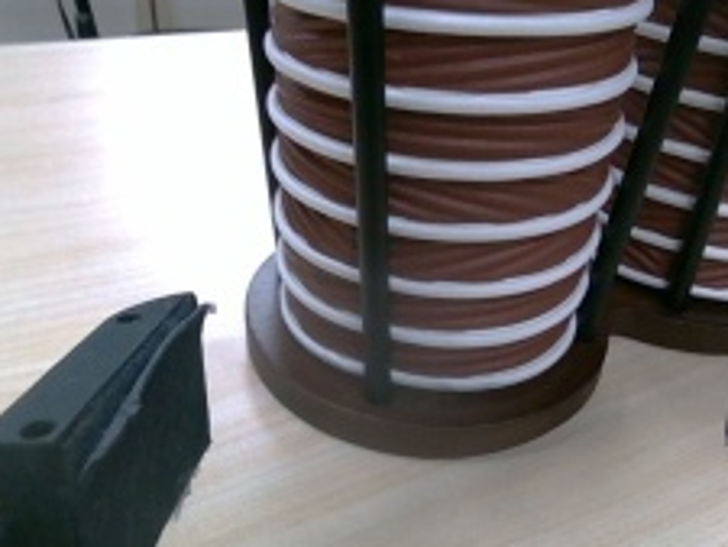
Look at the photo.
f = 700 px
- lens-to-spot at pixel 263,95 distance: 18.4 cm
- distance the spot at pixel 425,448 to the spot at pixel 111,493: 11.0 cm
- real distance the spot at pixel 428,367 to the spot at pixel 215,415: 5.7 cm
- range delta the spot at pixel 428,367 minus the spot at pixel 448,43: 4.1 cm
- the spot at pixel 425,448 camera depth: 17.2 cm
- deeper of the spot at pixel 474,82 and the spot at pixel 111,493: the spot at pixel 474,82
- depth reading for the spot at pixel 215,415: 18.4 cm
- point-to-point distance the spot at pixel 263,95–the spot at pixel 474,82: 7.0 cm
